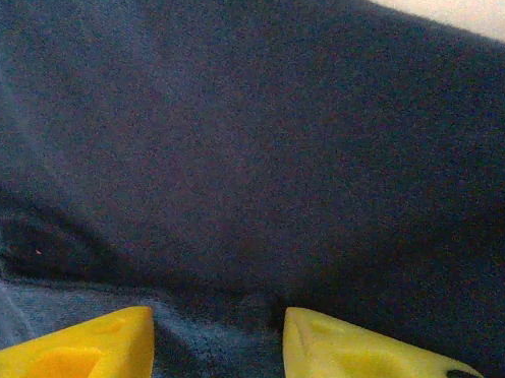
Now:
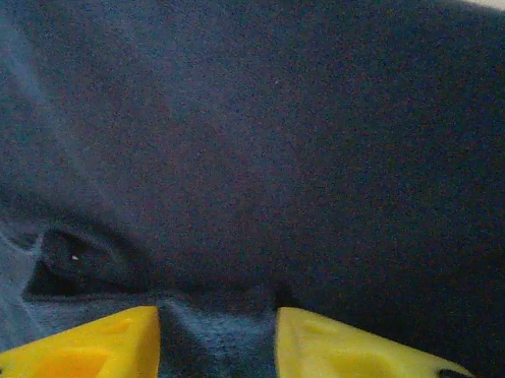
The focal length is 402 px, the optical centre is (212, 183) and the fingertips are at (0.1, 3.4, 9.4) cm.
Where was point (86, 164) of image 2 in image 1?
[51, 158]
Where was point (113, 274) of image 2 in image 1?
[78, 268]
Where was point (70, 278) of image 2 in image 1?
[36, 272]
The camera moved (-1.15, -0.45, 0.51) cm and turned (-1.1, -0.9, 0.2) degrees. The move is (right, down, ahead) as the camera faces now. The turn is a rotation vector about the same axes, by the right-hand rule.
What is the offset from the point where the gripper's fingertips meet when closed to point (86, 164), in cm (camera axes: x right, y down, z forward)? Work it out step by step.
In image 1: (51, 158)
Lens distortion: small
With the camera's turn undone = (51, 158) rotated by (1.1, 0.9, -0.2) degrees = (58, 151)
Disparity in x = 58 - 86 = -28 px
Pixels from centre = 58 - 212 = -154 px
Depth = (focal length * move right - pixels from centre * move ahead) / disparity = (402 * (-1.15) - (-154) * 0.51) / (-28) = (-462.3 - (-78.54)) / (-28) = -383.76 / (-28) = 13.7 cm
Right of the camera = (x - centre x) * depth / focal length = (86 - 212) * 13.7 / 402 = -4.3 cm
Down from the camera = (y - centre y) * depth / focal length = (164 - 183) * 13.7 / 402 = -0.6 cm
Offset = (right, down, depth) - fingertips = (-4.3, -0.6, 13.7) - (0.1, 3.4, 9.4) = (-4.4, -4.0, 4.3) cm
Is that point where the fingertips would close? no
